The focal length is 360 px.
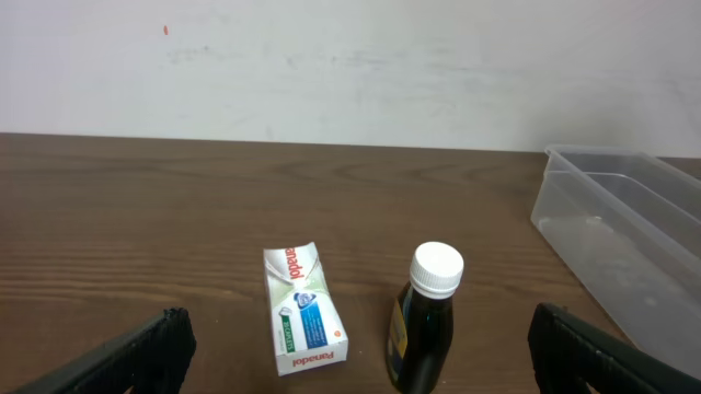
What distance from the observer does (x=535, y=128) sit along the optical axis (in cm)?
62.9

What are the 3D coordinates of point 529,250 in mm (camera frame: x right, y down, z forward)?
(202, 60, 405)

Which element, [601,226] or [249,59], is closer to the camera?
[601,226]

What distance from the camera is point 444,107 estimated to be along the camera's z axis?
59.5cm

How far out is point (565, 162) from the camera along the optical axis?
381 mm

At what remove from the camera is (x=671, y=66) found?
58.6cm

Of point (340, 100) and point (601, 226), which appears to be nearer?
point (601, 226)

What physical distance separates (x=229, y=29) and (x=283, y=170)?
0.712 ft

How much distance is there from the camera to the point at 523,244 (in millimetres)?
413

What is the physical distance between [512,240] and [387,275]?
0.169 m

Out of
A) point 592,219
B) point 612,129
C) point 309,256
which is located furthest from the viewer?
point 612,129

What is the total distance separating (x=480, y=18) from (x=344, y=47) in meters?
0.206

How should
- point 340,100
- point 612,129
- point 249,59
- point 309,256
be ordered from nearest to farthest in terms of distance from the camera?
1. point 309,256
2. point 249,59
3. point 340,100
4. point 612,129

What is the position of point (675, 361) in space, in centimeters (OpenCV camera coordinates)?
(25.0, 12.7, 27.4)

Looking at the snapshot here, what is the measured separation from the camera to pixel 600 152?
0.416m

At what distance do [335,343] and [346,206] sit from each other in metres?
0.227

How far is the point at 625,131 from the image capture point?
645 millimetres

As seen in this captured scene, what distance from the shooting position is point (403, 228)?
1.396ft

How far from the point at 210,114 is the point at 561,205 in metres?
0.517

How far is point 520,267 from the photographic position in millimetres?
378

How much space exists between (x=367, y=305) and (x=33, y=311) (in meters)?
0.275

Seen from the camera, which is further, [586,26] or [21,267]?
[586,26]

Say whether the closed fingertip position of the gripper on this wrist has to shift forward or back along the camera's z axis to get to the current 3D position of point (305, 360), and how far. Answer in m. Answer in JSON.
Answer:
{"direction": "forward", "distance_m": 0.153}

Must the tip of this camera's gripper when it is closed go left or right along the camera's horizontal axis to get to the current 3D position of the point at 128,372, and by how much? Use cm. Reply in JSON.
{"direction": "left", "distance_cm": 4.4}

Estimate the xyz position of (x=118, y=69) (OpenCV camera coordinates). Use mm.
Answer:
(-351, -192, 528)

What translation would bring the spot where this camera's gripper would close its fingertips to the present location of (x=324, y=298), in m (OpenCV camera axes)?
(-0.021, 0.045, 0.183)

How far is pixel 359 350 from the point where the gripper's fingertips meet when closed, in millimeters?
204
